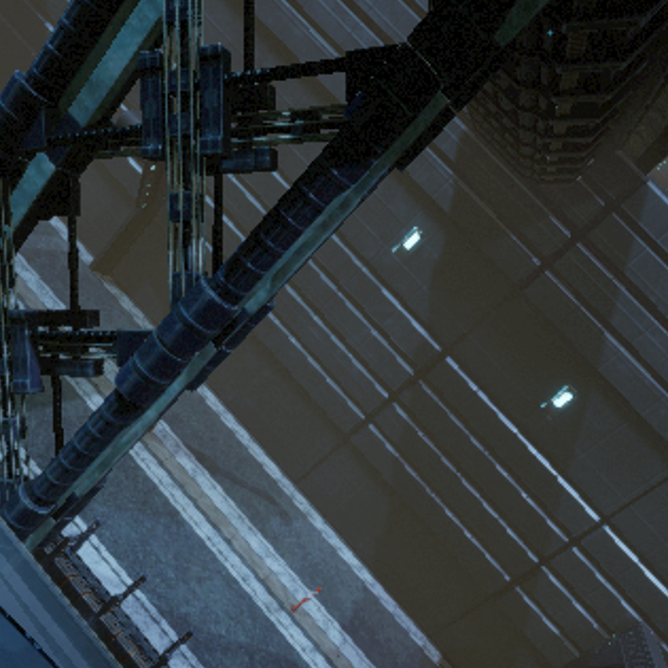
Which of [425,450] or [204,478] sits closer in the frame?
[204,478]

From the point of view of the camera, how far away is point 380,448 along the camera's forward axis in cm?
1938

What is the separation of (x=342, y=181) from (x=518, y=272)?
43.9ft

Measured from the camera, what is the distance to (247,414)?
67.6 feet

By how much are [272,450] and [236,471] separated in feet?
7.92

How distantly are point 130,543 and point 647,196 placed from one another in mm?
14160

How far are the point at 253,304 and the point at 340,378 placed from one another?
1307cm

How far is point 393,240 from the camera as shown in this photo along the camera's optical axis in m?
19.2

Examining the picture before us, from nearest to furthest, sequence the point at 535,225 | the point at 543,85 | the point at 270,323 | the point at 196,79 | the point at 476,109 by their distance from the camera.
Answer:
the point at 196,79 → the point at 543,85 → the point at 476,109 → the point at 535,225 → the point at 270,323

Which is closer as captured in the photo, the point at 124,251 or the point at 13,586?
the point at 13,586

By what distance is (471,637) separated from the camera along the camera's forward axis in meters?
19.2

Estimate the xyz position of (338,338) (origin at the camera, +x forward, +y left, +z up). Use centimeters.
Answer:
(1974, -2, -25)

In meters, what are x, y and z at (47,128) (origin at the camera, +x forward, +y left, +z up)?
(6.29, 2.66, 1.85)

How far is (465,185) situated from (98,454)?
14.1 meters

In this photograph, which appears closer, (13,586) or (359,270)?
(13,586)

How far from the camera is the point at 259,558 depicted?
1581cm

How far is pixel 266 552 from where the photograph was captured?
16269 mm

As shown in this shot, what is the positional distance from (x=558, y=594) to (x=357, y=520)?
575 centimetres

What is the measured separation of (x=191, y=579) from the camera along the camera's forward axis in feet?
43.7

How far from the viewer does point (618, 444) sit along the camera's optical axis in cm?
1808

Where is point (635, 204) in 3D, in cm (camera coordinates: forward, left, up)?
(1760, -688, 282)

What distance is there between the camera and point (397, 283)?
1926 centimetres

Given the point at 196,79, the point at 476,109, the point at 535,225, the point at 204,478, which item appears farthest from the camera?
the point at 535,225
